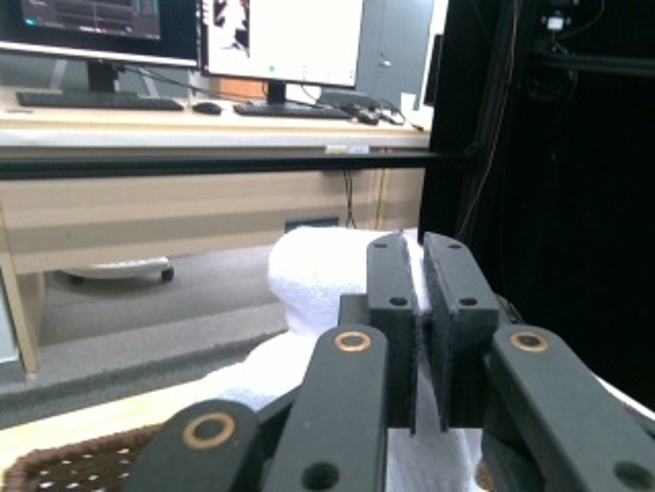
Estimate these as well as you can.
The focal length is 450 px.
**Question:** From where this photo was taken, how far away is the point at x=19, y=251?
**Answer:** 1.281m, roughly.

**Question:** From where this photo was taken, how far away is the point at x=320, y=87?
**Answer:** 1.880m, roughly.

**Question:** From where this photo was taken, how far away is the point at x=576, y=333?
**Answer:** 1.428m, roughly.

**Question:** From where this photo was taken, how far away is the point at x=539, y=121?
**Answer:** 1.485m, roughly.

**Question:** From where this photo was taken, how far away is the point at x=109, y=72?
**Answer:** 1.641m, roughly.

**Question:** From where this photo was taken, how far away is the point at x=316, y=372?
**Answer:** 0.064m, roughly.

